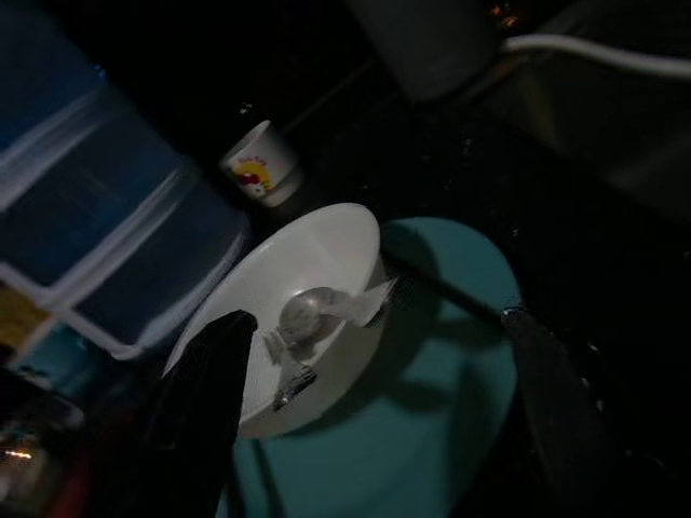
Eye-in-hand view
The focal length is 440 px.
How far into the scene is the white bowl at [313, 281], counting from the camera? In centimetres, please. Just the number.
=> 28.5
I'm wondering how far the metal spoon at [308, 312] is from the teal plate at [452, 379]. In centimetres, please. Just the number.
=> 10.8
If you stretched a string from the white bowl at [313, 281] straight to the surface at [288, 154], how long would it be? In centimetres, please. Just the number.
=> 29.4
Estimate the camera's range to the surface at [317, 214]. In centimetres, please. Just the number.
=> 28.2
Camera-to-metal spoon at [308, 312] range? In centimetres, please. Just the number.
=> 27.0
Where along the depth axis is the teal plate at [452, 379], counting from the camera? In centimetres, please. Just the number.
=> 19.0
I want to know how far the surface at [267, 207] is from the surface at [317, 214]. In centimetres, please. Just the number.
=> 29.9
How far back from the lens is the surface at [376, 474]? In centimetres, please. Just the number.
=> 18.4
